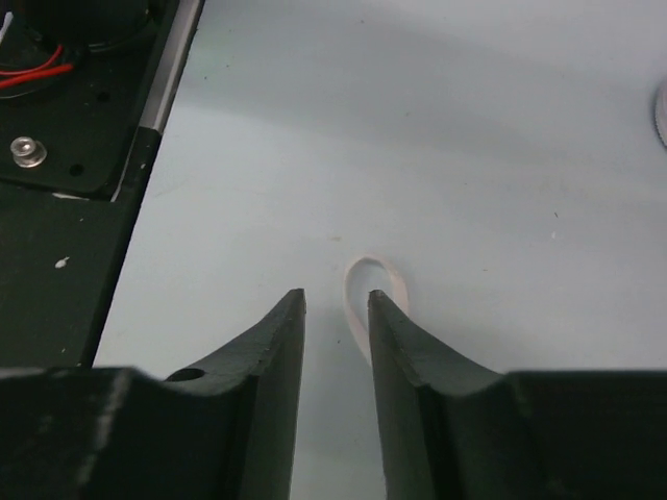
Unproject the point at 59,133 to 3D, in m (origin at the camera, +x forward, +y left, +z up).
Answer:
(0.192, 0.133, 0.057)

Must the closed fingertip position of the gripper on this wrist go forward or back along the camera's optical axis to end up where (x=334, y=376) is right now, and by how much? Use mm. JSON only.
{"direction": "forward", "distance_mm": 37}

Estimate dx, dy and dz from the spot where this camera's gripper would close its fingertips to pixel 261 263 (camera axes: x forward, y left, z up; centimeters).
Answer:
(4.7, 3.6, 1.2)

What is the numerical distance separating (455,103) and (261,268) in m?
0.15

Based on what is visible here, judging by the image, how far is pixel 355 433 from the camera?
181 mm

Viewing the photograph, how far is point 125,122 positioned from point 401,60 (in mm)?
156

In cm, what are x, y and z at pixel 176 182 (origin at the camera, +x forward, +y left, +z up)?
(20.3, 8.1, 3.5)

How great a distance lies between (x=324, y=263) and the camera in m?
0.20

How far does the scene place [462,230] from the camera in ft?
0.70

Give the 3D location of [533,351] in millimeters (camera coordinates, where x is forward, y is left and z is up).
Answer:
(202, -97, -49)

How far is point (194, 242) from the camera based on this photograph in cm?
19.6

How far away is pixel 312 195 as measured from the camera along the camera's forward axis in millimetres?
210

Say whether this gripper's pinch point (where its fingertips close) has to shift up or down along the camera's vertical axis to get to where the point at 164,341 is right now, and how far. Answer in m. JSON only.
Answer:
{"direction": "down", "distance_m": 0.023}

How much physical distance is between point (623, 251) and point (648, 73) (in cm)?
12.9

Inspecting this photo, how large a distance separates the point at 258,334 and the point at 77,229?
0.14 meters

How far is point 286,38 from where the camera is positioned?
0.23m

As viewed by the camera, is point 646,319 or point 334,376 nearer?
point 334,376

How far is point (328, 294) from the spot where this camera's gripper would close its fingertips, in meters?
0.05

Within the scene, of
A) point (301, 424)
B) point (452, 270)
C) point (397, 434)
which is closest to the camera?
point (397, 434)

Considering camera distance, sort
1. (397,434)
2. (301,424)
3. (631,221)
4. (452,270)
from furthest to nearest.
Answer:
(631,221) > (452,270) > (301,424) > (397,434)

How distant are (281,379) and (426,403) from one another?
0.05m

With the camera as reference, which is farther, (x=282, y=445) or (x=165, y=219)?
(x=165, y=219)

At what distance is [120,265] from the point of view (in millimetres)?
189

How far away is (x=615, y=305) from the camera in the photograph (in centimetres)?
21.4

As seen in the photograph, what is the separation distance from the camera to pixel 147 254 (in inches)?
7.53

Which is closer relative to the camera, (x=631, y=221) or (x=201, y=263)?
(x=201, y=263)

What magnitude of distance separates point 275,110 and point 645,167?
0.723 ft
